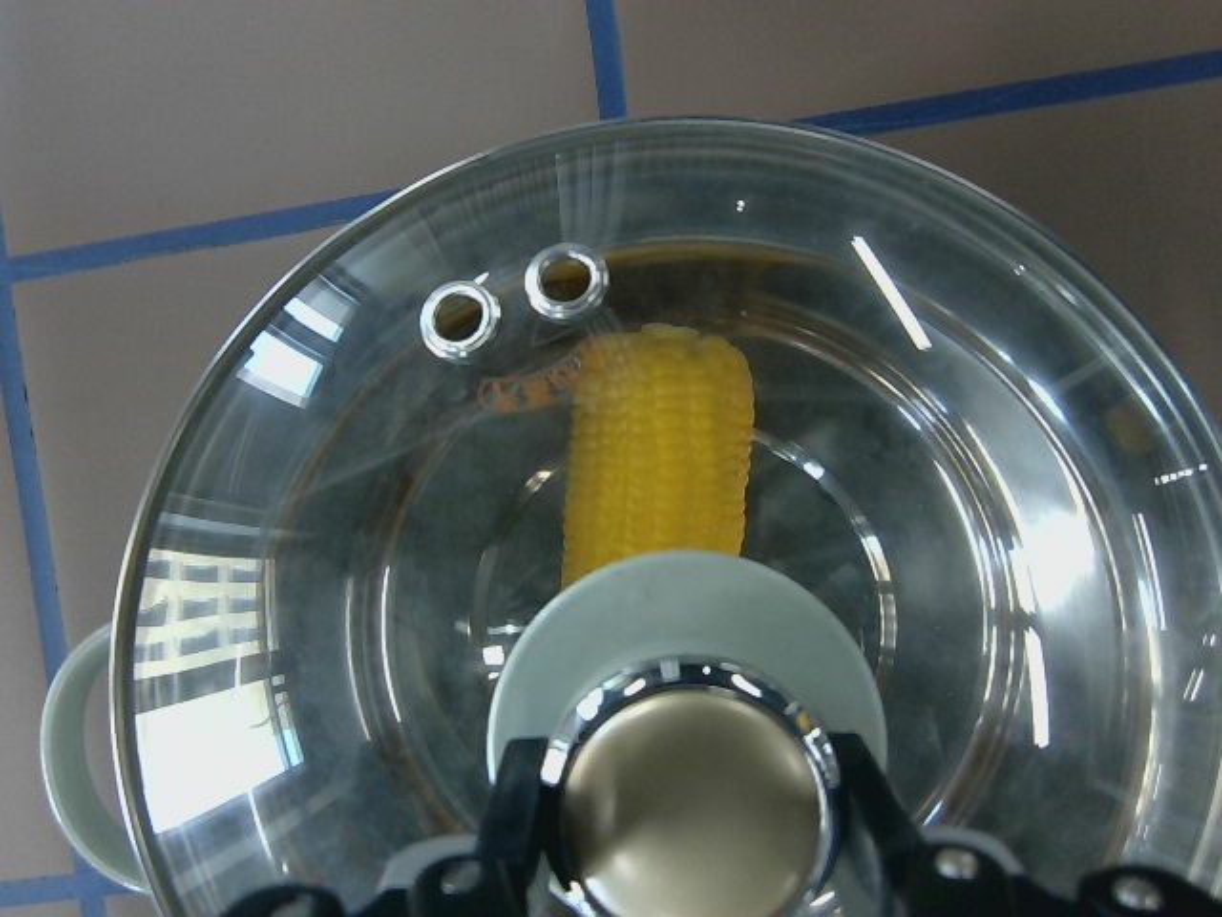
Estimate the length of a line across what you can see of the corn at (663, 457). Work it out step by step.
Physical size ≈ 4.8 cm
Edges: (569, 451), (748, 464)
Apparent size = √((748 − 569)² + (464 − 451)²) = 179 px
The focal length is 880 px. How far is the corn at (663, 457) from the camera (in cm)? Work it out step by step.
Distance from the camera = focal length × physical size / apparent size = 880 × 4.8 / 179 = 23.6 cm
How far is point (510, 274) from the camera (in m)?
0.210
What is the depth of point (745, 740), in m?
0.131
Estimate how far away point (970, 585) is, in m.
0.245
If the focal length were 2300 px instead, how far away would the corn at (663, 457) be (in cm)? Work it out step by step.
Distance from the camera = focal length × physical size / apparent size = 2300 × 4.8 / 179 = 61.7 cm
